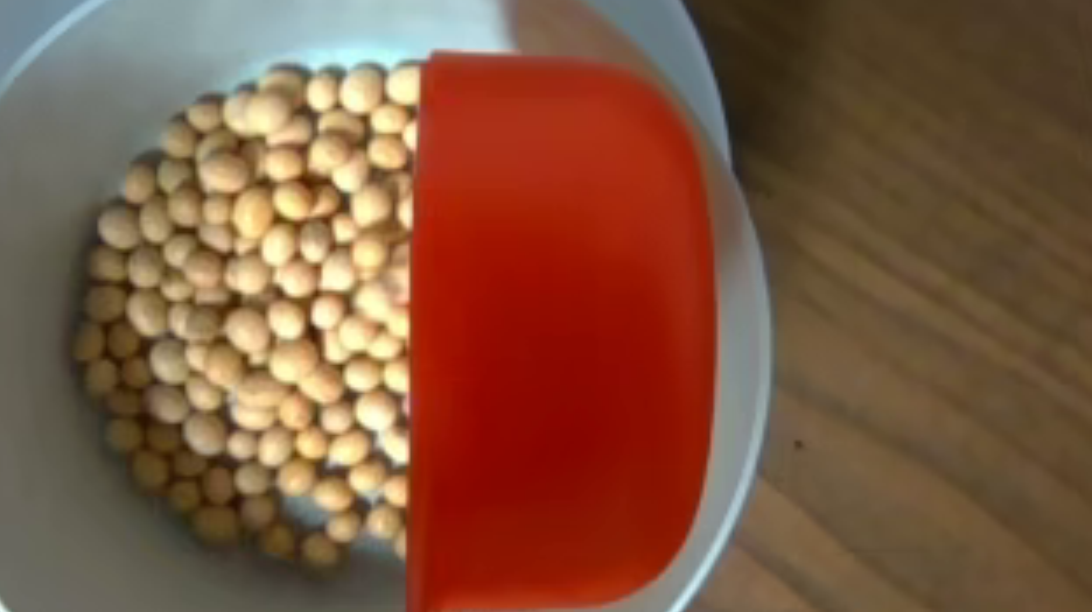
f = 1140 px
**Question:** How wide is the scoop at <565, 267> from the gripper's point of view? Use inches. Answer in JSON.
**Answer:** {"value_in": 1.1}

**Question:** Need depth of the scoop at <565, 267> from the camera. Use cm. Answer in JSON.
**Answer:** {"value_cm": 10.6}

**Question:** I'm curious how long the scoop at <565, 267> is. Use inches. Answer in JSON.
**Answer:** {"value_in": 2.1}

